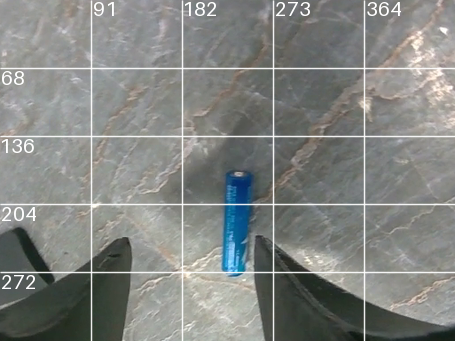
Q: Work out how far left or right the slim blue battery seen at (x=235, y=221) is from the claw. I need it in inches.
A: right by 0.7
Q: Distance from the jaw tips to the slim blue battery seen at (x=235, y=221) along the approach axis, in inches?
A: 0.3
